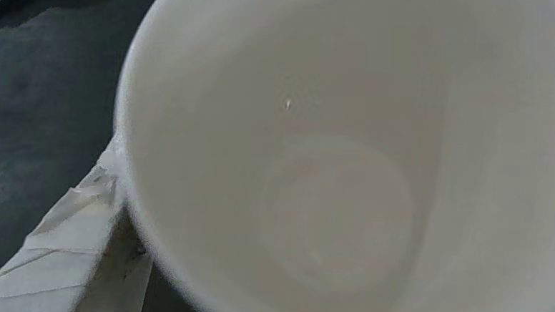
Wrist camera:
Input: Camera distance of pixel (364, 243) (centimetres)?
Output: Maybe 13.5 cm.
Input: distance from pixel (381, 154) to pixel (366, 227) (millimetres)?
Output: It's about 22 mm.
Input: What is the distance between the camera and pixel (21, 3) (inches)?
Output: The camera is 8.1 in from pixel (21, 3).
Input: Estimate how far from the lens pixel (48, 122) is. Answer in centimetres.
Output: I'd estimate 19.0 cm.
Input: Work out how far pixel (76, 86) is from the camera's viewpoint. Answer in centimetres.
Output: The camera is 19.4 cm from pixel (76, 86).
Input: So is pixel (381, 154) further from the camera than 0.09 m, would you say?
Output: Yes
